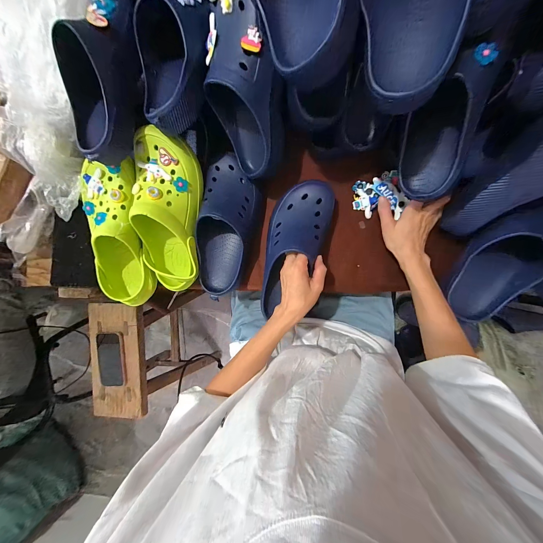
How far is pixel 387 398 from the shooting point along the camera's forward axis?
27.4cm

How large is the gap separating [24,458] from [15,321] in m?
1.156

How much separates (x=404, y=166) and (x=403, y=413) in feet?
1.170

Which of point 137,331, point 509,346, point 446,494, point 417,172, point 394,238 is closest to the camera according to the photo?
point 446,494

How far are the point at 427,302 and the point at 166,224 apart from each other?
46.1cm

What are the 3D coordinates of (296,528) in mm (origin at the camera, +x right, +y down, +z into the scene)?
(16, 167, 152)

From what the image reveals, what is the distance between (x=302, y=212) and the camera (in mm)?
417

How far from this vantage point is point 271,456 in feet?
0.660

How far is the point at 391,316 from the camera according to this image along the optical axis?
0.565 meters

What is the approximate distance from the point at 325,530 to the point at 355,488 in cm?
3.9

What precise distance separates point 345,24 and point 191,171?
11.65 inches

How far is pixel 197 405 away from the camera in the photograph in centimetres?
33.1

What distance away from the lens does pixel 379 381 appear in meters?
0.303

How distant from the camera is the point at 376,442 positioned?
0.216 meters

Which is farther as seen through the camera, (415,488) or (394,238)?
(394,238)

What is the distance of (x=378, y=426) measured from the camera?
0.234 m

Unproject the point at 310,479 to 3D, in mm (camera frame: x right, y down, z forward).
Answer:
(31, 163, 183)

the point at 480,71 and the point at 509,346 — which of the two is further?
the point at 509,346

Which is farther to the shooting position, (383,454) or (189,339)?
(189,339)

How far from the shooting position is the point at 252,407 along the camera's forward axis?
25.9cm

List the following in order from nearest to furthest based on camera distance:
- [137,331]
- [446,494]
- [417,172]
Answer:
[446,494] < [417,172] < [137,331]

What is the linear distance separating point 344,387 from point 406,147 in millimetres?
376

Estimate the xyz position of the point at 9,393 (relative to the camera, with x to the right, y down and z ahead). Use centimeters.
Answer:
(-84.9, 39.5, 75.3)
